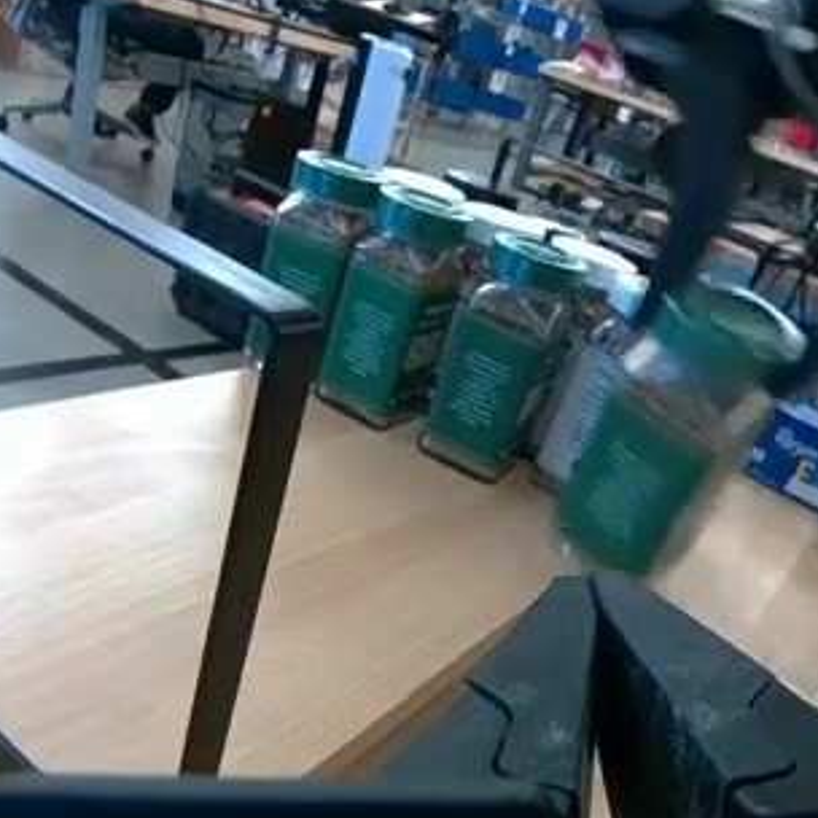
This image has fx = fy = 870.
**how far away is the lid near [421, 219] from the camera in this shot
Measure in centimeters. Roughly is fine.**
around 38 centimeters

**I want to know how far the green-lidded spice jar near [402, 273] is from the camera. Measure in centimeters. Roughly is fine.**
around 39 centimeters

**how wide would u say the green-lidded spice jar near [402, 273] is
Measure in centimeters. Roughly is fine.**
around 5 centimeters

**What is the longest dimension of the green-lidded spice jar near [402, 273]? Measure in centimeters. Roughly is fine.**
around 11 centimeters

